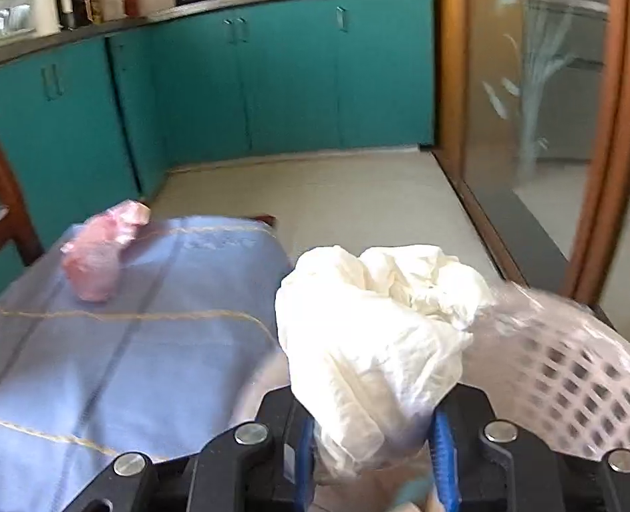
Would you say the point at x=577, y=358 or the point at x=570, y=2 is farther from the camera? Tell me briefly.
The point at x=570, y=2 is farther.

Does the point at x=375, y=242 lie beyond 20 in of the camera? Reply YES or NO.
YES

depth check: the point at x=361, y=218 vs the point at x=508, y=165, which is farther
Tell me briefly.
The point at x=361, y=218 is further away.

